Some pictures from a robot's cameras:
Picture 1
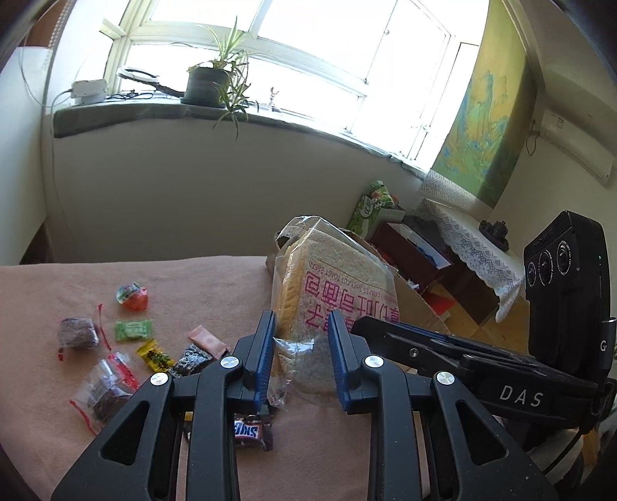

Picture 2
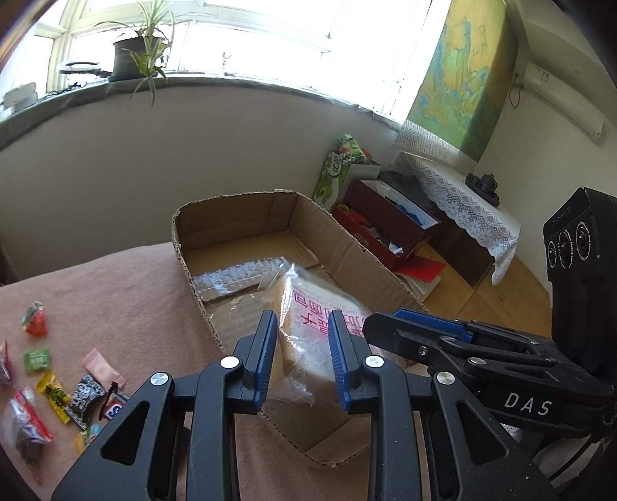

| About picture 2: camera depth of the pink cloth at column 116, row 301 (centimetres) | 18.4 |
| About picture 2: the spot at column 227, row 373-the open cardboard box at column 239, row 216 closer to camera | spot at column 227, row 373 |
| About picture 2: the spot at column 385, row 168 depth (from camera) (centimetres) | 104.6 |
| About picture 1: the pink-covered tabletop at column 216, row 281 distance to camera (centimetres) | 31.2 |
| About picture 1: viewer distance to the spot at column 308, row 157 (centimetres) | 74.1 |
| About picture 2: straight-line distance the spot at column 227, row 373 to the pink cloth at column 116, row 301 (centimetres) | 20.0 |
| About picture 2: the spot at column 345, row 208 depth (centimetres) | 83.4 |
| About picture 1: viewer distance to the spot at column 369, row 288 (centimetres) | 15.2 |
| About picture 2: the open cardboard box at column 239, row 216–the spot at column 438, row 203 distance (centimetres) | 98.6 |
